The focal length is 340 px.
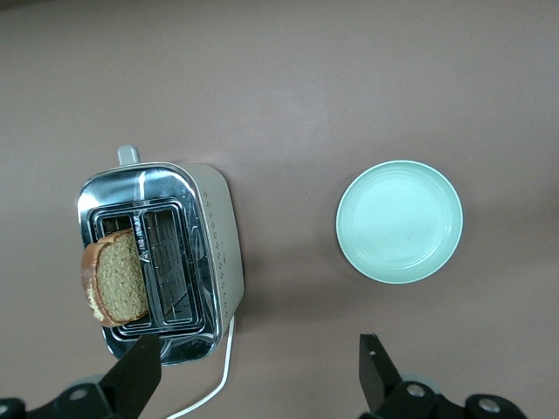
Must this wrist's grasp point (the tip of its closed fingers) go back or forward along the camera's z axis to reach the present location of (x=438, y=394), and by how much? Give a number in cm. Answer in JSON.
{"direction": "back", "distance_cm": 6.3}

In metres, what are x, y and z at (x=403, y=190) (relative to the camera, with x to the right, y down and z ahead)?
(0.195, -0.037, 0.545)

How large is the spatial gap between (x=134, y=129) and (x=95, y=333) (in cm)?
37.5

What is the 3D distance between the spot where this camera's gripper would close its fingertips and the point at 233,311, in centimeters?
33.6

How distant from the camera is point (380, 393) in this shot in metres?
0.116

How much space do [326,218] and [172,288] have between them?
0.268 m

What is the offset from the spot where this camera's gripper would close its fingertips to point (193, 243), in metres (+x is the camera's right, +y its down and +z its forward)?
(-0.094, -0.026, 0.234)

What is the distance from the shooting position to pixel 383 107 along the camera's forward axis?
1.761 feet

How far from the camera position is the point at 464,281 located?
0.565m

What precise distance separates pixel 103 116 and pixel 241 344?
1.502 feet

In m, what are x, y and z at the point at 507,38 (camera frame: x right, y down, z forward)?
(0.345, -0.267, 0.514)

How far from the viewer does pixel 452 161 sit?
21.32 inches

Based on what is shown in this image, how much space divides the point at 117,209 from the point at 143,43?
12.30 inches

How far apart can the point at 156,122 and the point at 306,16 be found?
29.4cm

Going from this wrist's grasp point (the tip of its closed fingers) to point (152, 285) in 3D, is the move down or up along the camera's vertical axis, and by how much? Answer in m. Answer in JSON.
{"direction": "down", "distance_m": 0.025}

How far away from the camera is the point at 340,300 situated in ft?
1.906

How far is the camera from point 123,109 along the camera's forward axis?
1.837ft

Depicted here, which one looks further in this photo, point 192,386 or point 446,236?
point 192,386

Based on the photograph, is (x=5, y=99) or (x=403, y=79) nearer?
(x=403, y=79)

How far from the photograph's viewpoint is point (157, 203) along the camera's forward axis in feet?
1.278

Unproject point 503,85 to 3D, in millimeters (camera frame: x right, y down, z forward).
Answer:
(345, -199, 523)

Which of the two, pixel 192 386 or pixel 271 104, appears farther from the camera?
pixel 192 386

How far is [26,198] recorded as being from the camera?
1.933 feet

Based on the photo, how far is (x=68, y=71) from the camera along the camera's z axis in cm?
55.7

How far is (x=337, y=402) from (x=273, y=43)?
0.626m
